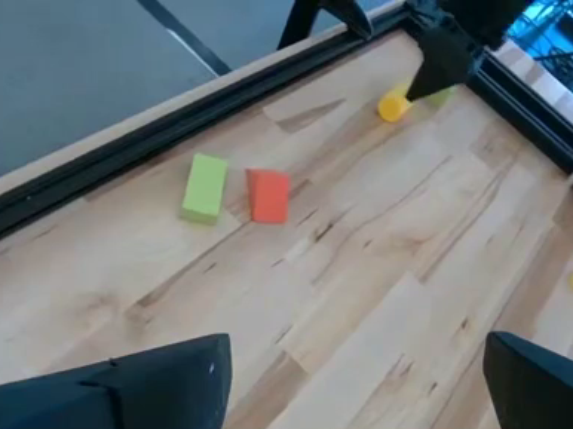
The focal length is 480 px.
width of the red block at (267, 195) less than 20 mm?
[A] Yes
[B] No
[B] No
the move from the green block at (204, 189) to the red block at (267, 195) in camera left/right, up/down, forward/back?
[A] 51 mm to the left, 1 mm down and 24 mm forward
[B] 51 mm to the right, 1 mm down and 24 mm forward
[B] 51 mm to the right, 1 mm down and 24 mm forward
